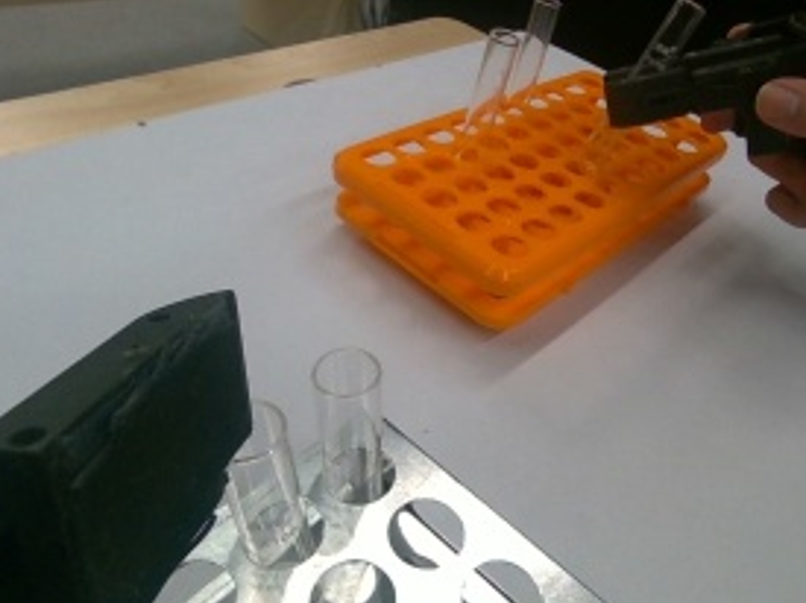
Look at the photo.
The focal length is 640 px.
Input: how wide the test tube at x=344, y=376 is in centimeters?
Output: 1.4 centimeters
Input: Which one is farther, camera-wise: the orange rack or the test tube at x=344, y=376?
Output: the orange rack
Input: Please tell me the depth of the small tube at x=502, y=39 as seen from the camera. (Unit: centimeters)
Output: 30.1 centimeters
